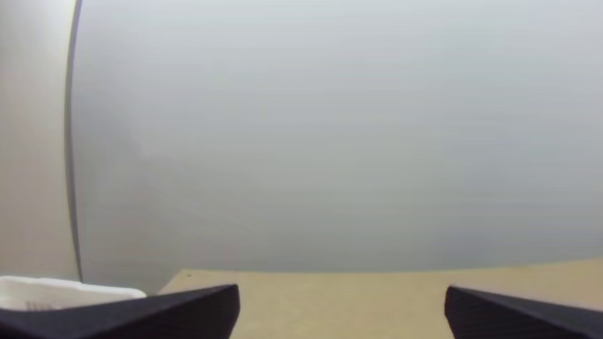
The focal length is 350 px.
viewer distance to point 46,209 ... 74.2 cm
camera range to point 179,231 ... 70.5 cm
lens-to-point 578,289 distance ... 34.7 cm
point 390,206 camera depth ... 66.7 cm
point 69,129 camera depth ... 71.0 cm
